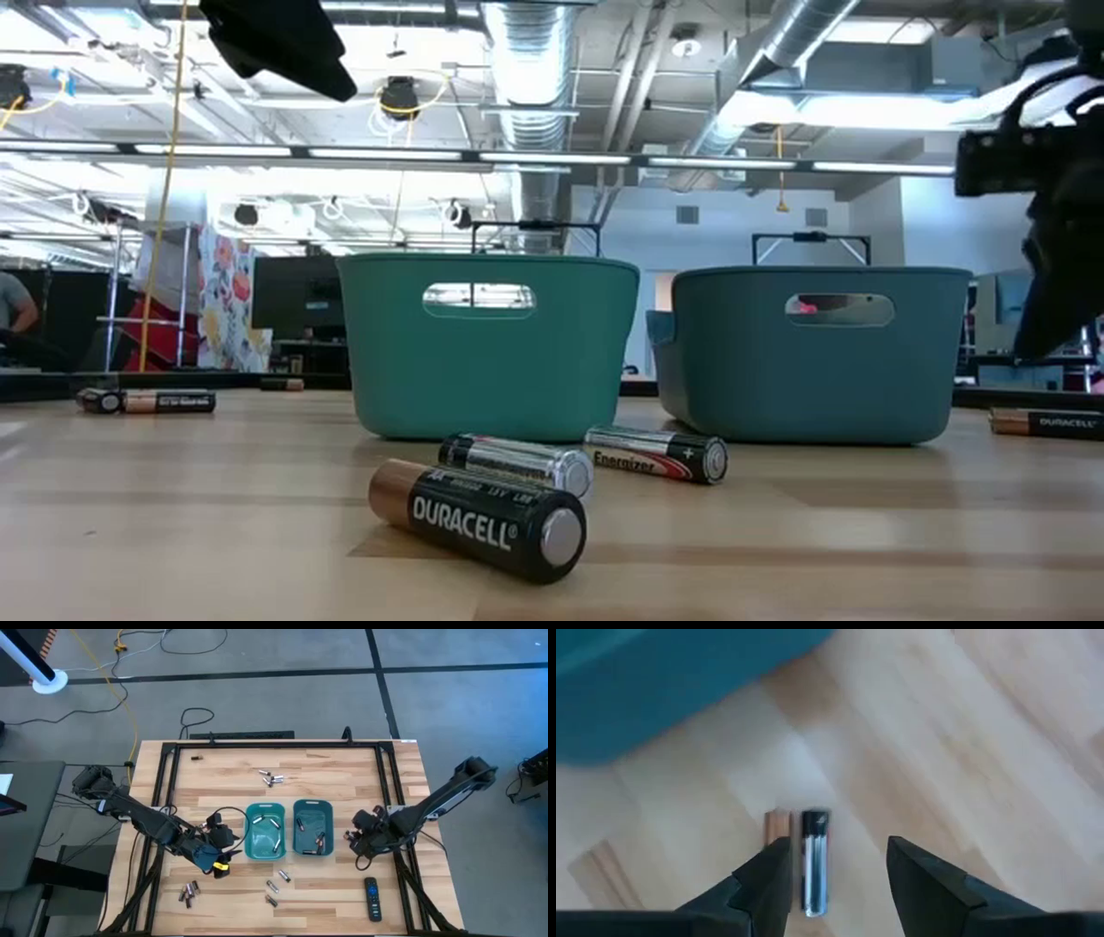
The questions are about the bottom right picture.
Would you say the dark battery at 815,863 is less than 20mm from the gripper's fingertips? no
